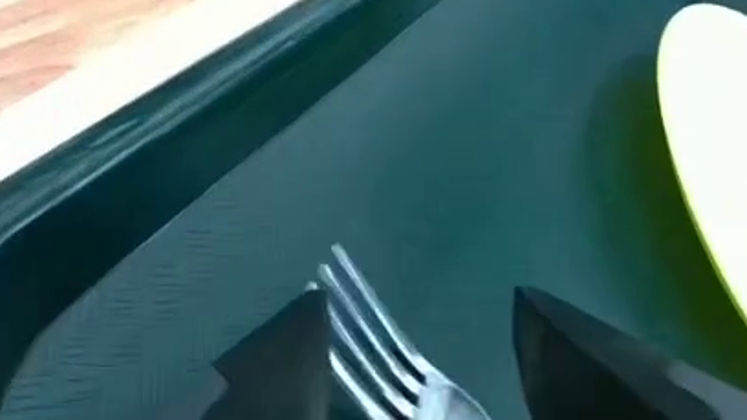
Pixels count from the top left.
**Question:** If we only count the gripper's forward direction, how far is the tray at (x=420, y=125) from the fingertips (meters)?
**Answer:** 0.093 meters

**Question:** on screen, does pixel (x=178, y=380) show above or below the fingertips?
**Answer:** Below

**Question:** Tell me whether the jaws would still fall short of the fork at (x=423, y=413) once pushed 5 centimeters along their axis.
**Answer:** No

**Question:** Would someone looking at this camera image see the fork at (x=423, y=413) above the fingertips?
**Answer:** No

